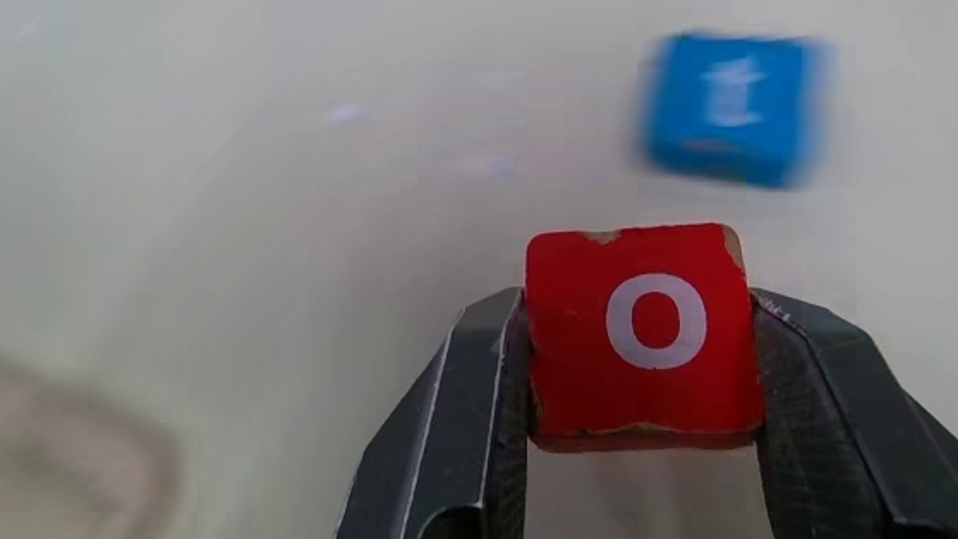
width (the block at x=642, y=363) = 3.0 cm
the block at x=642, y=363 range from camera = 9.2 cm
